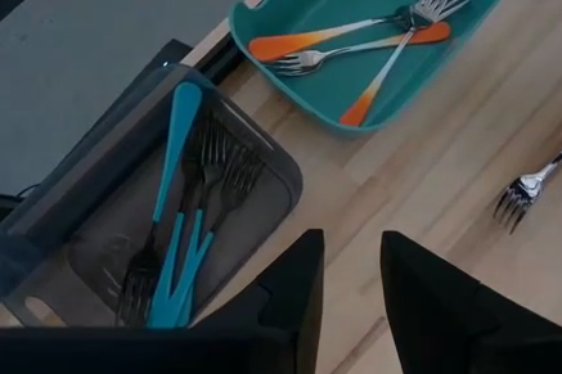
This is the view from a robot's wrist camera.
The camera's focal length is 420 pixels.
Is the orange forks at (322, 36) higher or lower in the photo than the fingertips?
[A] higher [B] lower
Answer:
A
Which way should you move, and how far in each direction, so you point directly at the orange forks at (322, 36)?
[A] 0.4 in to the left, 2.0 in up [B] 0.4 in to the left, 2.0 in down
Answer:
A
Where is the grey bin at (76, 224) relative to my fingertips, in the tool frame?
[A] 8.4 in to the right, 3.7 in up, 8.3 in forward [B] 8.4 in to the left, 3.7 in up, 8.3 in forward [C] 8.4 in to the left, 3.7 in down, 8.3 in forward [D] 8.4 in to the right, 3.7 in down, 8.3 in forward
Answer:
C
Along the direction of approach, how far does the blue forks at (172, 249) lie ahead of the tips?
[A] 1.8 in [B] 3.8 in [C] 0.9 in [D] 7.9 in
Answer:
D
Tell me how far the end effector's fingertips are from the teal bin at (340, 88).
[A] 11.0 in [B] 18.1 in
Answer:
A
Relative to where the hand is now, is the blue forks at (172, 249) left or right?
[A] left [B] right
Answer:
A
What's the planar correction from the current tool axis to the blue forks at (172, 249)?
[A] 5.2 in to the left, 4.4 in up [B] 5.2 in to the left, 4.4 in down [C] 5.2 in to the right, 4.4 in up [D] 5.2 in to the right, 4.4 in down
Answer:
B
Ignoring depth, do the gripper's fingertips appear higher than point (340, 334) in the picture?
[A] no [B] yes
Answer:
B
